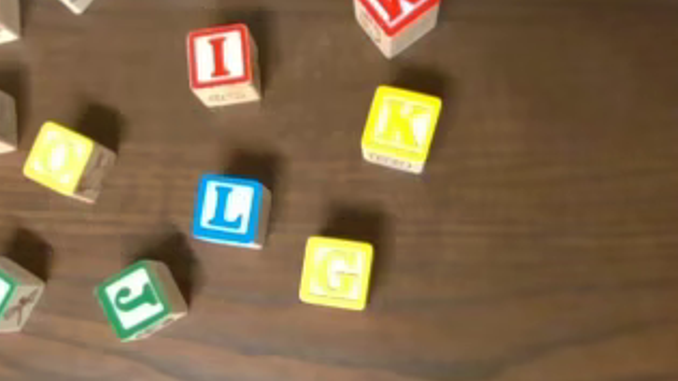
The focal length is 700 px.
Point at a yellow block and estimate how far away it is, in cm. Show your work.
Location: (336, 270)
Opposite edges: (332, 306), (341, 240)
Size in the image = √((341 − 332)² + (306 − 240)²) = 67 px
True size ≈ 3.0 cm
Distance from the camera = focal length × true size ÷ size in the image = 700 × 3.0 ÷ 67 = 31.3 cm
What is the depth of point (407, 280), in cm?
34.1
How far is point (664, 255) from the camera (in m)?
0.320
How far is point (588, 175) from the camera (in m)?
0.328
